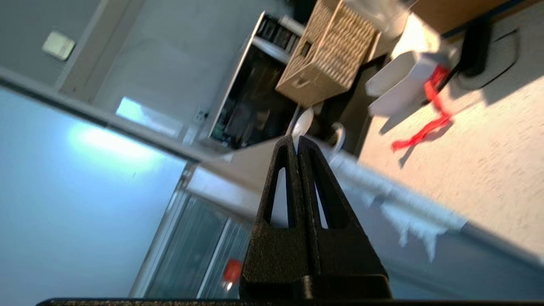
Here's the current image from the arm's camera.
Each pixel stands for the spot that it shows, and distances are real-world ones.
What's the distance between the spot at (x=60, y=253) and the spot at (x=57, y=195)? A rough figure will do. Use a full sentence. The Euclidean distance from the spot at (x=60, y=253) to the spot at (x=57, y=195) measures 13 cm.
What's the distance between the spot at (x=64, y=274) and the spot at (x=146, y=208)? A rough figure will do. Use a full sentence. The Euclidean distance from the spot at (x=64, y=274) to the spot at (x=146, y=208) measures 21 cm.
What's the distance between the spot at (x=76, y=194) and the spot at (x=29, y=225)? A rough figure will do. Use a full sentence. The Euclidean distance from the spot at (x=76, y=194) to the spot at (x=29, y=225) measures 11 cm.
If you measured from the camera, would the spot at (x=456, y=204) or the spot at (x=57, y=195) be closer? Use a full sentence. The nearer to the camera, of the spot at (x=456, y=204) and the spot at (x=57, y=195), is the spot at (x=456, y=204).
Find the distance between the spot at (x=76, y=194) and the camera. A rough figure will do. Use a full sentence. The distance from the camera to the spot at (x=76, y=194) comes out to 61 cm.
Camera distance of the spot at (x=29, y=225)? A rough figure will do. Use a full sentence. Along the camera's viewing axis, the spot at (x=29, y=225) is 59 cm out.
